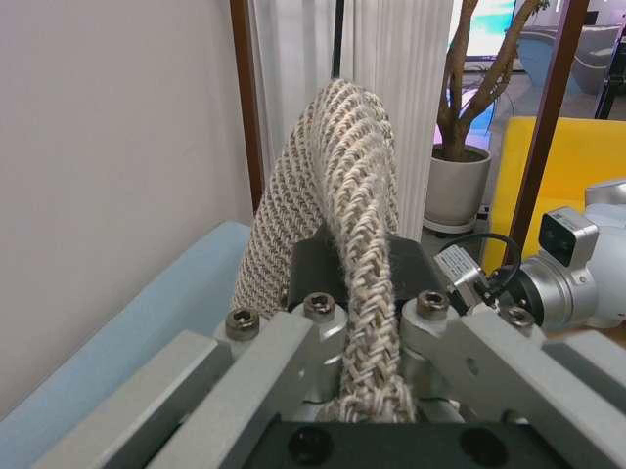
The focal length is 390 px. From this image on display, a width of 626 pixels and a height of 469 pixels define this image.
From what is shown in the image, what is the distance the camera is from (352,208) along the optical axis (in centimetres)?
15.4

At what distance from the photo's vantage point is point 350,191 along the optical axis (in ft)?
0.525

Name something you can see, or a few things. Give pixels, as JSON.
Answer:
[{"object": "potted plant", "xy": [460, 187]}, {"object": "fabric", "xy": [342, 176]}]

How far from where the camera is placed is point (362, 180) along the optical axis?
16.3cm

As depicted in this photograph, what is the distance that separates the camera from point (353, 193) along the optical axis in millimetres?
159
